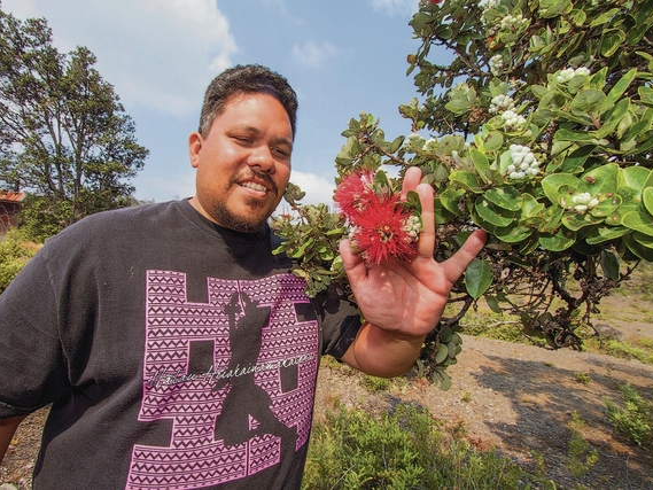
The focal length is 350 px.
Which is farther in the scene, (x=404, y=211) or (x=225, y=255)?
(x=225, y=255)

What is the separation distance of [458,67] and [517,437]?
5171mm

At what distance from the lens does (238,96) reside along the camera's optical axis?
1.44 meters

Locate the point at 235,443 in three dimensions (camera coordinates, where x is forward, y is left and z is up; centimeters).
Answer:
(119, 32, -69)

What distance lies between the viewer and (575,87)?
0.74 metres

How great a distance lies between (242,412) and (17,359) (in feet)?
2.33

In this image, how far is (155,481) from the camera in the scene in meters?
1.05

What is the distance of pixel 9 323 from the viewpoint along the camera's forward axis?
984 millimetres

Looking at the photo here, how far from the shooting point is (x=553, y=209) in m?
0.74

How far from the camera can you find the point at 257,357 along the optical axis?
1.32 meters

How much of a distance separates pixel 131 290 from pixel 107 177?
22.9 meters

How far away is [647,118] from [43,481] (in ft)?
6.08

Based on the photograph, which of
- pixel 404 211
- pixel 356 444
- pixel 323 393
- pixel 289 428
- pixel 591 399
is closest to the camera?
pixel 404 211

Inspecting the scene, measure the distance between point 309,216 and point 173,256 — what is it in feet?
1.78

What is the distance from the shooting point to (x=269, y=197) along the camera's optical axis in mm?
1396

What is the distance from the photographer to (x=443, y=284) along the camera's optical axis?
1101 millimetres

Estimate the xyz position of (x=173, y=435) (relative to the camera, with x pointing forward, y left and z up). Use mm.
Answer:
(1099, 493, -613)

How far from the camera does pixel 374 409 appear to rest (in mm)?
5051

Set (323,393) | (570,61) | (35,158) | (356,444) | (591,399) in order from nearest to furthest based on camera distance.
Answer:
(570,61) → (356,444) → (323,393) → (591,399) → (35,158)

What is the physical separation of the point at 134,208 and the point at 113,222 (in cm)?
15

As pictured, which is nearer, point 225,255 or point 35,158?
point 225,255

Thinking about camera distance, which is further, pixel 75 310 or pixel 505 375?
pixel 505 375

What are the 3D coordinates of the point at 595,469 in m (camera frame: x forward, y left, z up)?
(4.27, -3.15, -2.65)
